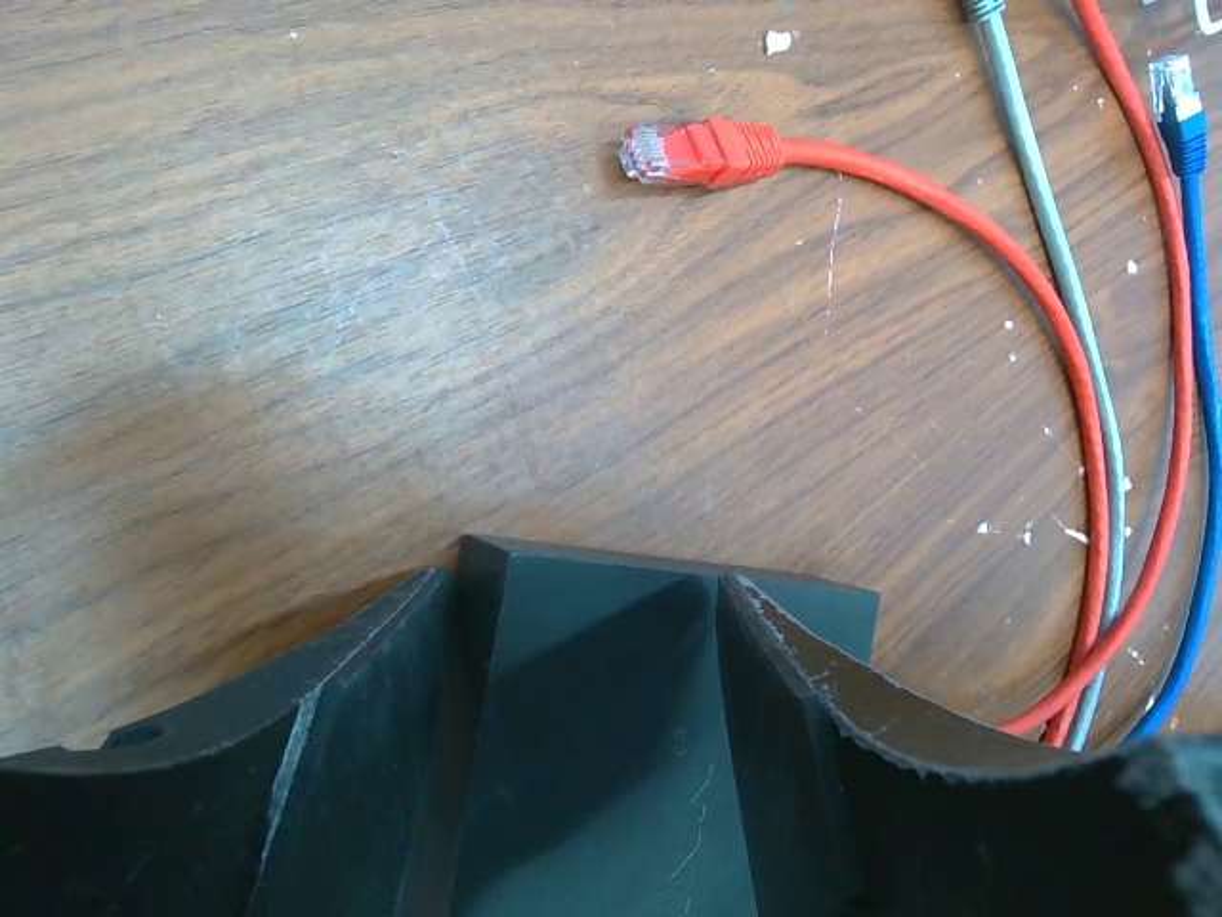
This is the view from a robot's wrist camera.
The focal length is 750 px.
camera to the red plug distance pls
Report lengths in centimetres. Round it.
17 centimeters
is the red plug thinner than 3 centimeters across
Yes
